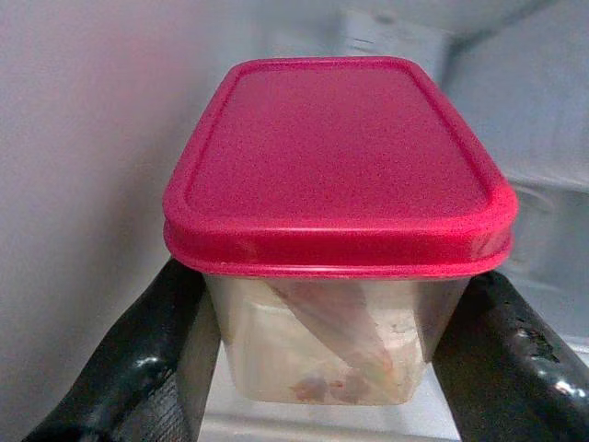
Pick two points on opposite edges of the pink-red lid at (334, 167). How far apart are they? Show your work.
Real size ≈ 6.0 cm
Edges: (176, 167), (496, 167)
Size in the image = 496 − 176 = 320 px
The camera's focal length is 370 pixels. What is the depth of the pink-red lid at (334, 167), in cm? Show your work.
Distance = focal length × real size / size in the image = 370 × 6.0 / 320 = 6.9 cm
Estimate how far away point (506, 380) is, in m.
0.061
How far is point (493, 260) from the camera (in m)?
0.058
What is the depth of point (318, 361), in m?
0.082
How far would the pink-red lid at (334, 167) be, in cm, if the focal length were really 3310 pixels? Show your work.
Distance = focal length × real size / size in the image = 3310 × 6.0 / 320 = 62.1 cm
